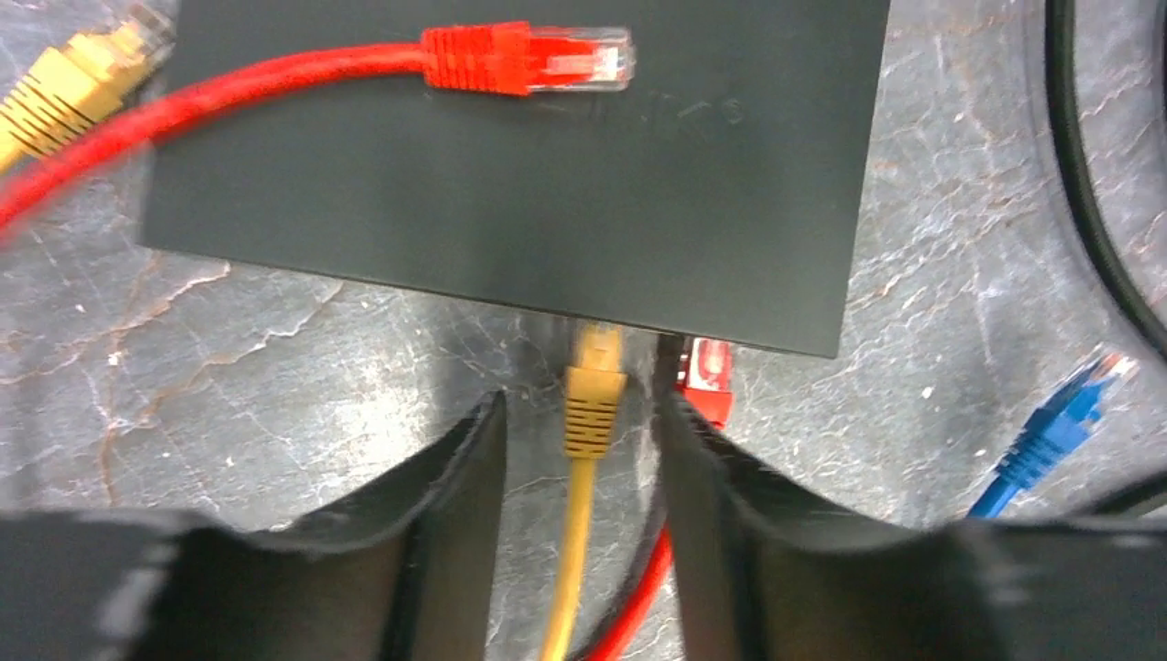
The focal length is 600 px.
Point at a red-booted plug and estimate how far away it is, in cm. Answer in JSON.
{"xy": [504, 58], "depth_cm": 12.4}
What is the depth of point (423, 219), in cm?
13.1
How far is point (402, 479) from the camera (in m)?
0.091
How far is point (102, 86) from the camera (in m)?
0.136
